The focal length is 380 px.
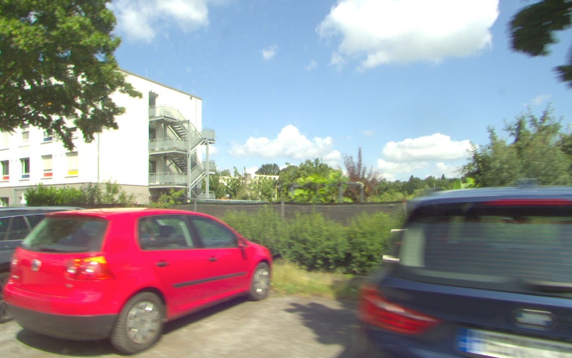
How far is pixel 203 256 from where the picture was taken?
4.77 meters

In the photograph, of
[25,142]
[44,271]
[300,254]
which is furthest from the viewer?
[25,142]

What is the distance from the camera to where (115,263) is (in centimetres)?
361

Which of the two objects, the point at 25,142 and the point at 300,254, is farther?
the point at 25,142

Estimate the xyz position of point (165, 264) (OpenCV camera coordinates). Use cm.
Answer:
(-134, 91, 408)

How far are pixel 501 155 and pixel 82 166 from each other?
26.9 m

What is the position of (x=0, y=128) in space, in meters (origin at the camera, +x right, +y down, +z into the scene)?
(-8.04, -1.38, 10.29)

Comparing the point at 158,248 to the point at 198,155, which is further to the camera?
the point at 198,155

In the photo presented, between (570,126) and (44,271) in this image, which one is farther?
(570,126)

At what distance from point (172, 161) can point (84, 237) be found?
3214 centimetres

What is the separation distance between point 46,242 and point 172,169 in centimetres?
3188

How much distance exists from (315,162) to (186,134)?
541 inches

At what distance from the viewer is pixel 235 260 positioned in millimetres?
5404

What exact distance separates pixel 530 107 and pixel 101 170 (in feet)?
88.5

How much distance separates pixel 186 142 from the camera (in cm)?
3234

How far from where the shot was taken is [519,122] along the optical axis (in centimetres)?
1684

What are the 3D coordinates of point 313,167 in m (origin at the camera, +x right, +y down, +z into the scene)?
(1.94, -0.78, 27.71)

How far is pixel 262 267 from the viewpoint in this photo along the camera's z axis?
6.10 metres

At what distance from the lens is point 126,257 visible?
377 centimetres

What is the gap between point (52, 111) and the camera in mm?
11339

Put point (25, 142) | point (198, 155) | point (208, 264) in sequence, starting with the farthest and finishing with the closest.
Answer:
point (198, 155), point (25, 142), point (208, 264)

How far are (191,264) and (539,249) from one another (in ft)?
11.6

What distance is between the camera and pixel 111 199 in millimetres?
15984
